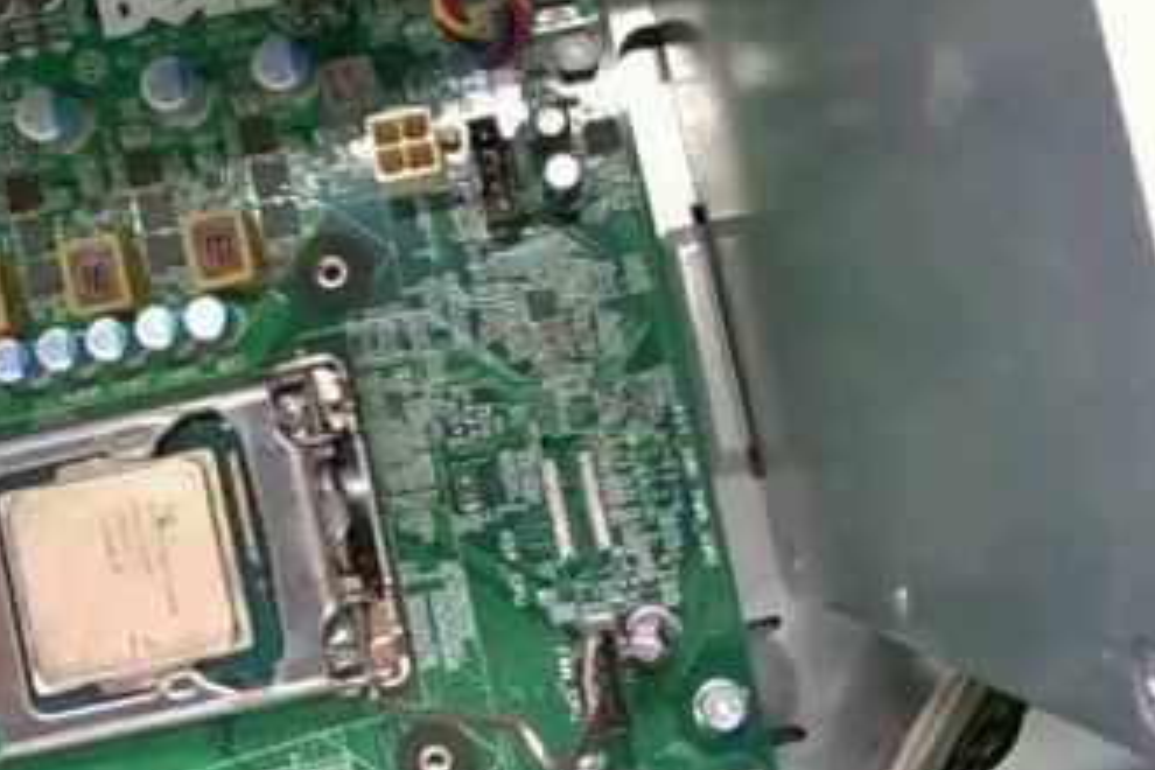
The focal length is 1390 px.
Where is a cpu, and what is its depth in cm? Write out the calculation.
Location: (127, 568)
Endpoints: (14, 597), (237, 552)
Size in the image = √((237 - 14)² + (597 - 552)²) = 227 px
Actual size ≈ 3.3 cm
Depth = focal length × actual size / size in the image = 1390 × 3.3 / 227 = 20.2 cm
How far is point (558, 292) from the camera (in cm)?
21.5
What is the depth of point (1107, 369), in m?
0.081
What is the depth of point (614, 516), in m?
0.214
